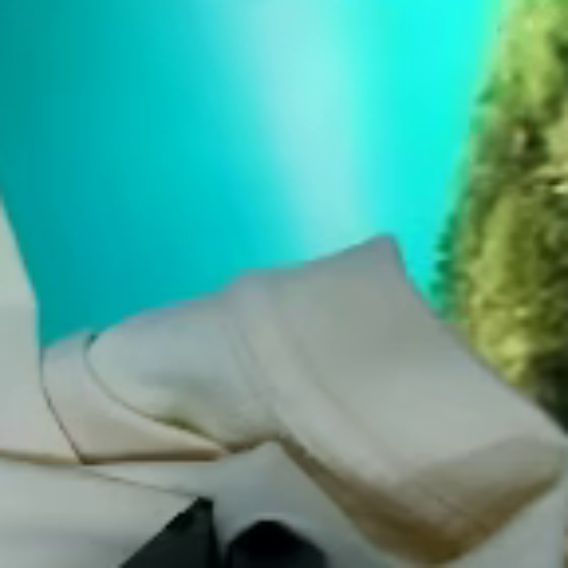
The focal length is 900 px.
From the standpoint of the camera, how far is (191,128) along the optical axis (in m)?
0.20

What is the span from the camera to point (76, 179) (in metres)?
0.21

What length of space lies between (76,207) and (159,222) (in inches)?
0.86

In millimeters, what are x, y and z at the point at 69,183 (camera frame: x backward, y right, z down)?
(-213, -50, -24)

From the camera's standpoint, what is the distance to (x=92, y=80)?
20.4 cm

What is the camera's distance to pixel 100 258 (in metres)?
0.21

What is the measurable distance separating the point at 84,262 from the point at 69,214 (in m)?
0.01

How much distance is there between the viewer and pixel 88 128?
8.17 inches

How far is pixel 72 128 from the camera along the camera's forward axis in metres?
0.21

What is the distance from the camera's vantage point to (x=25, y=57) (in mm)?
207

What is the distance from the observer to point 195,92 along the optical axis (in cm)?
19.7

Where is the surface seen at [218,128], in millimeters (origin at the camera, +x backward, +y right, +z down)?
(-197, -14, -33)

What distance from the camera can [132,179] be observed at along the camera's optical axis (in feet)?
0.68

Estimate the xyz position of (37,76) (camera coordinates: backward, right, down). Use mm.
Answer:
(-208, -56, -47)
